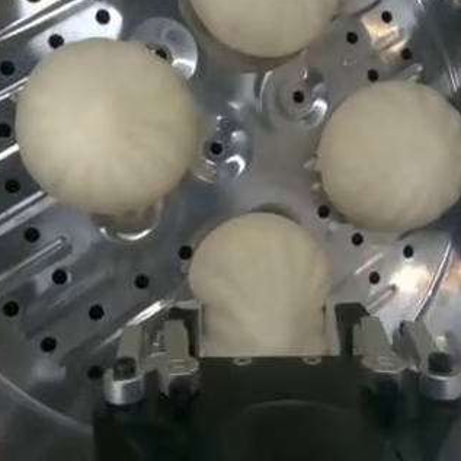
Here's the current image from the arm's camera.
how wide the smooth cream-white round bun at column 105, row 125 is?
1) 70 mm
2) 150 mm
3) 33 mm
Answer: 1
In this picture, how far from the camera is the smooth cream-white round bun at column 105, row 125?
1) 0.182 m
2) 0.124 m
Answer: 1
